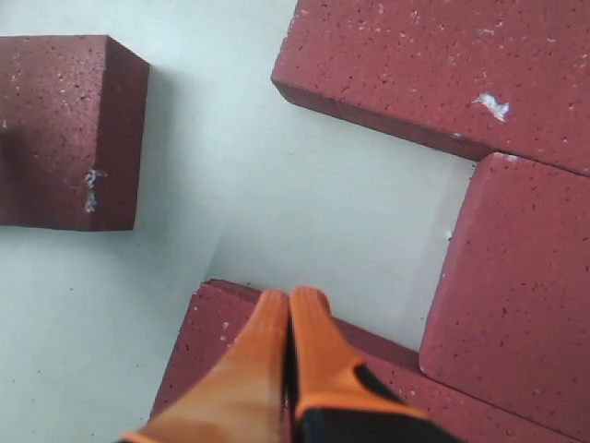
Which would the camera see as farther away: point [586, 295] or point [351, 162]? Point [351, 162]
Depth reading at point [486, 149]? About 242 millimeters
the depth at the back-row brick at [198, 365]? About 254 millimeters
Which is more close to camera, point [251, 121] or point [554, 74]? Point [554, 74]
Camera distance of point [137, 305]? About 312 millimeters
